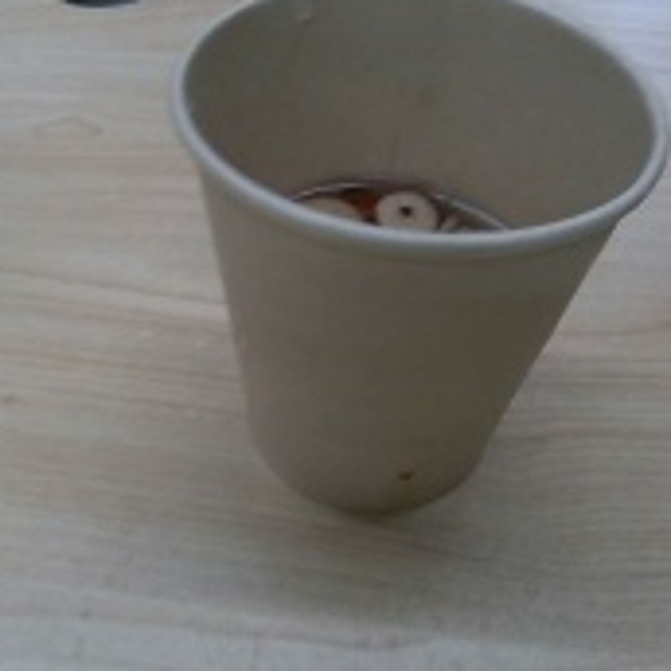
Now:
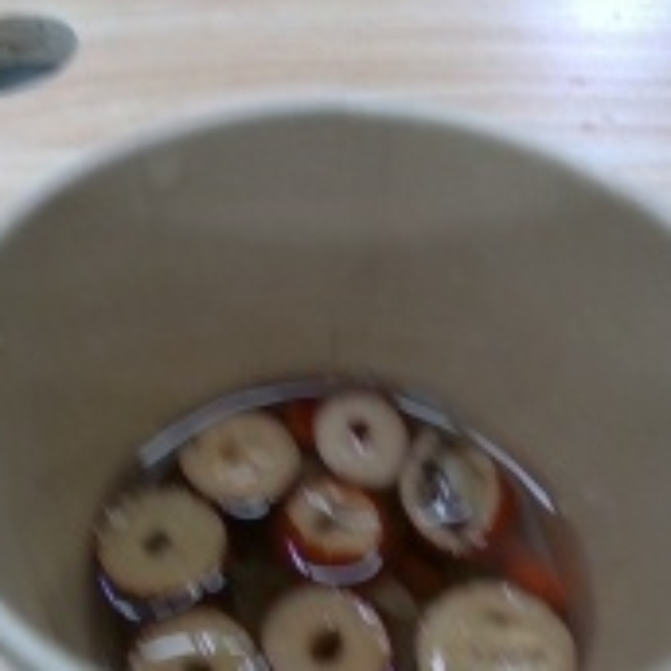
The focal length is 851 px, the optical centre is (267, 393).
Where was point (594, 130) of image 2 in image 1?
hidden
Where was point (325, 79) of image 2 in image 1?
hidden
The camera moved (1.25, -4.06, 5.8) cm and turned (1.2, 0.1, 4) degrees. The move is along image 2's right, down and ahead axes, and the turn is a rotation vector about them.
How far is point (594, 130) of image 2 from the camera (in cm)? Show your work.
In image 1: hidden, so can't triangulate
Estimated depth ≈ 22.7 cm
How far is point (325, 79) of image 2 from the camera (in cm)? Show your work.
In image 1: hidden, so can't triangulate
Estimated depth ≈ 24.8 cm
